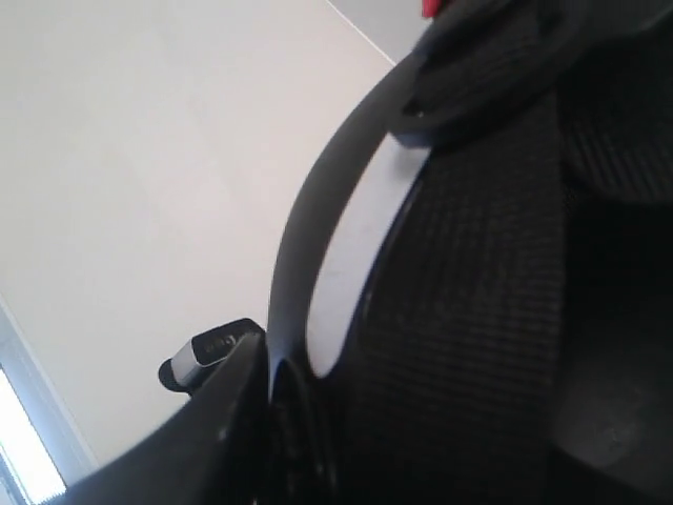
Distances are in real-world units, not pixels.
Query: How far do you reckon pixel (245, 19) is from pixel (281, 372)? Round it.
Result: about 34 in
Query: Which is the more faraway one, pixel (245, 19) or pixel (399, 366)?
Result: pixel (245, 19)
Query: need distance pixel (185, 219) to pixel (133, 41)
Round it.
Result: about 13 in
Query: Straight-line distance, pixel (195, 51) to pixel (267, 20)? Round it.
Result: about 5 in
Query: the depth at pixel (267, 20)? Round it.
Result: about 33 in
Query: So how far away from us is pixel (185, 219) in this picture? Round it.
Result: about 31 in
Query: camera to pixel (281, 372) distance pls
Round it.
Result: about 4 in
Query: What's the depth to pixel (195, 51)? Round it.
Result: about 33 in
